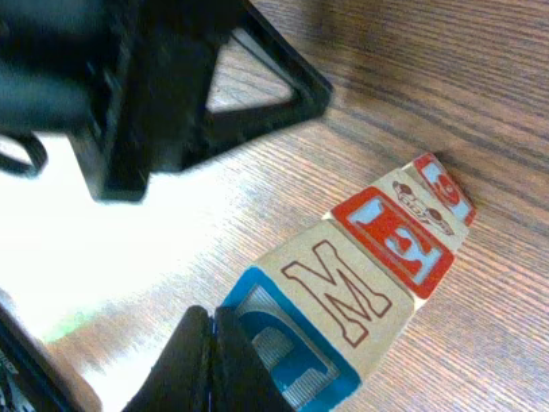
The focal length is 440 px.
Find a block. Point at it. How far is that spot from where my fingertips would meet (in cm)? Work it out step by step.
Where the fingertips would meet: at (209, 328), depth ≈ 9.5 cm
Block: at (324, 308), depth ≈ 9.7 cm
Forward = object depth − fingertip depth = 9.7 − 9.5 = 0.2 cm
Right of the fingertips ≈ 2.5 cm
Down from the fingertips ≈ -0.3 cm
Total distance = √(forward² + right² + down²) = √(0.2² + 2.5² + (-0.3)²) = 2.5 cm
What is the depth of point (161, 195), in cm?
27.8
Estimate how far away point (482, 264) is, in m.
0.170
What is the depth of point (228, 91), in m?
0.234
